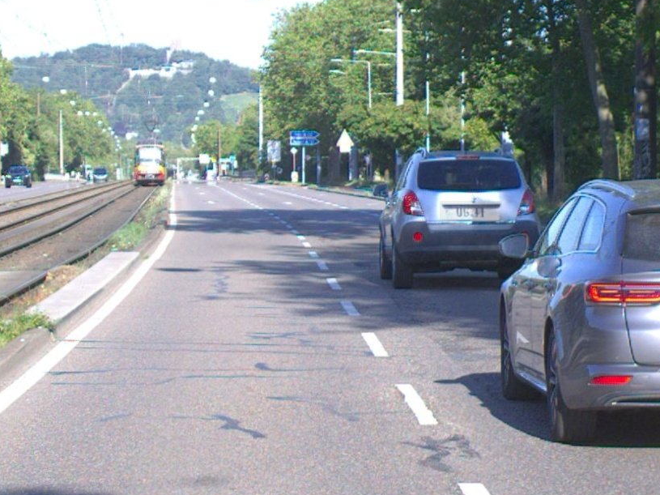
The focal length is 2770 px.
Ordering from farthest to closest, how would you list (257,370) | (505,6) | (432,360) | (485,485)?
(505,6)
(432,360)
(257,370)
(485,485)

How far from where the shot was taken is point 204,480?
13.4 metres

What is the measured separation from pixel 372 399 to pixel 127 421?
2.22m

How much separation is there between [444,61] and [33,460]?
62858 millimetres

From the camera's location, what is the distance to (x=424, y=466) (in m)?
14.1

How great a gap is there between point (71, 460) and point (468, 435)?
2.67 m

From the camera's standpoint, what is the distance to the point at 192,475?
44.5 feet

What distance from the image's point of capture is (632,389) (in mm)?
13699

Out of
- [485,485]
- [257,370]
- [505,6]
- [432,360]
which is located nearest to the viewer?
[485,485]

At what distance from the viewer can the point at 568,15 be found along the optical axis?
7192cm

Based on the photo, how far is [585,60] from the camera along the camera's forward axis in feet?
244

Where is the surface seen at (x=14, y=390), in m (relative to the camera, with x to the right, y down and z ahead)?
(-2.08, 0.94, 18.28)

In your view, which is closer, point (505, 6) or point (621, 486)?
point (621, 486)

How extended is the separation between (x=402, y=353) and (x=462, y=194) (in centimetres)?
1072

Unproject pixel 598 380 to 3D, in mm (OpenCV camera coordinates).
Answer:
(1376, 680, 14302)

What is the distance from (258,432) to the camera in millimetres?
15875

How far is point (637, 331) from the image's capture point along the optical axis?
13.7m

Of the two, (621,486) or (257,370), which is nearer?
(621,486)

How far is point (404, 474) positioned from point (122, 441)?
2055 millimetres

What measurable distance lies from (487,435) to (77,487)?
11.3 feet

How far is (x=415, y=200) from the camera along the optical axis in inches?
1412

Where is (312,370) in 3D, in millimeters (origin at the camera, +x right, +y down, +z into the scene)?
(-127, 896, 20343)
